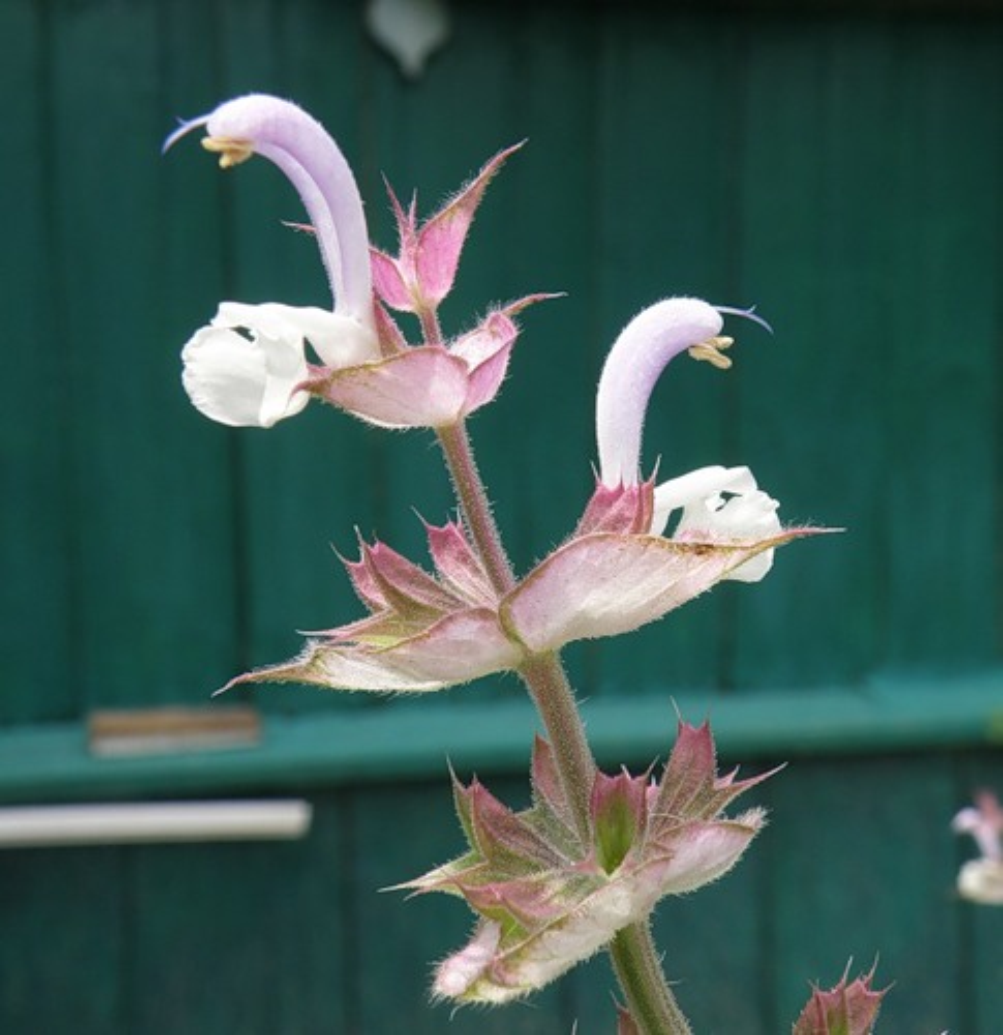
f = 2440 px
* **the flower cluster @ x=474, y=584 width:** 0.04 meters
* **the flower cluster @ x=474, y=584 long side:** 0.07 meters
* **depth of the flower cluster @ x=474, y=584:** 0.19 meters
